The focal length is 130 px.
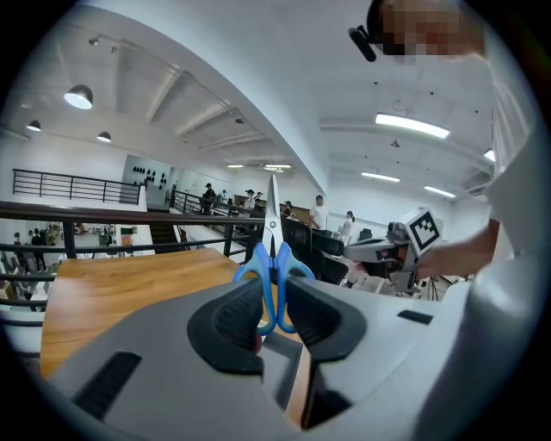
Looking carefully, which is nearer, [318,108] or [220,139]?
[318,108]

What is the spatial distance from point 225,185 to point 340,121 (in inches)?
240.57

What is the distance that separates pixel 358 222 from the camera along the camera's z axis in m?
5.252

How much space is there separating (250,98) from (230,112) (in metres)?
2.780

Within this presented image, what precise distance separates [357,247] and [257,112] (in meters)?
1.613

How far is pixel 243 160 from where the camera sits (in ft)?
20.044

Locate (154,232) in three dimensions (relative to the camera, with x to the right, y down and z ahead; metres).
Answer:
(-3.957, 0.515, 3.364)

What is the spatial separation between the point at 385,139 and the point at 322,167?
2.125 metres

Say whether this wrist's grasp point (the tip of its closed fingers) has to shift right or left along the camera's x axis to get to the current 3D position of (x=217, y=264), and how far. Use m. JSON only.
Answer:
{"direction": "left", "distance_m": 0.376}

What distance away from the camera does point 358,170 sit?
490.4cm

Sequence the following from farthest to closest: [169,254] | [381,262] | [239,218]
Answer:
[239,218] > [169,254] > [381,262]

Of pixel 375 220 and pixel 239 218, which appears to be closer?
pixel 239 218

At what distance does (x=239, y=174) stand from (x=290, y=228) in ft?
22.395

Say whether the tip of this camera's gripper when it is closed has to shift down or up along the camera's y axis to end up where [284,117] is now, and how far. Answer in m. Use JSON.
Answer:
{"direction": "up", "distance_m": 1.522}

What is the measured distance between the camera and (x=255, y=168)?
6.386m

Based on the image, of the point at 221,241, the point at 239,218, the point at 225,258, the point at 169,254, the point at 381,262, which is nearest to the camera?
the point at 381,262

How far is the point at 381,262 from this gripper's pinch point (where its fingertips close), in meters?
0.251

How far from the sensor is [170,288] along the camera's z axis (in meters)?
0.434

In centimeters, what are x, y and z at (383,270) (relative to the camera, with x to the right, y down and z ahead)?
(23.7, 11.7, 22.1)

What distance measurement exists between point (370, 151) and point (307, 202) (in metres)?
3.416

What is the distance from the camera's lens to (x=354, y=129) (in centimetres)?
261.4

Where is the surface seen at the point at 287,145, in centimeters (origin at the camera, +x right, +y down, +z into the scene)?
(21.4, -112.8, 188.5)

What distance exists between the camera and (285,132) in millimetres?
1727

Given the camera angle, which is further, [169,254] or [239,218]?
[239,218]

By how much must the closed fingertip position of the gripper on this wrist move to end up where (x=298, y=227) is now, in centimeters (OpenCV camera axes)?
(13.9, 1.6, 67.7)

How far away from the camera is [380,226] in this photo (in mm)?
4873

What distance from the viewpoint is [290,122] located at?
1815 millimetres
